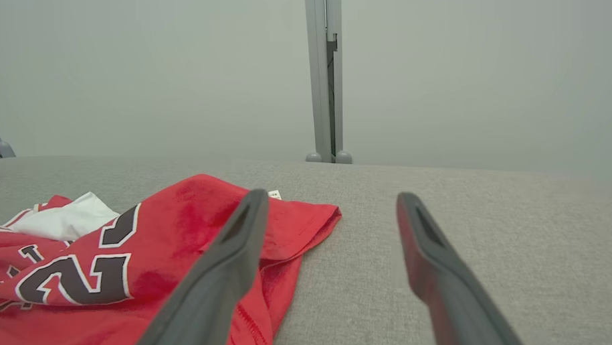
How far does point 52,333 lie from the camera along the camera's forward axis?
23.1 centimetres

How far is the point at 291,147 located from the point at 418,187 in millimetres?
448

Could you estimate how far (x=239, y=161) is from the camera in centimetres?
50.0

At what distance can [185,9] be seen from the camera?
70.0 cm

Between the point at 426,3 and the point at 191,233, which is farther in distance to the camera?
the point at 426,3

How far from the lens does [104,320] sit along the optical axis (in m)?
0.24

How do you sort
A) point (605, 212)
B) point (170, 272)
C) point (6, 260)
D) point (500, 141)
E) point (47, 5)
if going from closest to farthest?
point (170, 272) < point (6, 260) < point (605, 212) < point (500, 141) < point (47, 5)

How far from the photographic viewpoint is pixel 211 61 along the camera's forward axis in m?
0.74

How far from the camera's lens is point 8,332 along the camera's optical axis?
0.768 feet

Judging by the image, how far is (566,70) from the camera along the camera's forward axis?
0.57 m

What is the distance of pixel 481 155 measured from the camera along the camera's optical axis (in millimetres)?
690

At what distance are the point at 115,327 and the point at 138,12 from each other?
711mm

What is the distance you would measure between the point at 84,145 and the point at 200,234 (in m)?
0.89

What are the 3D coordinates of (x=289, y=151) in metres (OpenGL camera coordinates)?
(-0.038, 0.052, -0.795)

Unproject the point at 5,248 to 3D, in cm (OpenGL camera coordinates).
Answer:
(-25.5, -6.5, -28.7)

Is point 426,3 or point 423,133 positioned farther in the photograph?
point 423,133

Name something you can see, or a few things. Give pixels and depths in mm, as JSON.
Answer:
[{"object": "garment", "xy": [84, 281], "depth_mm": 241}]

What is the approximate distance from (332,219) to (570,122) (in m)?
0.60
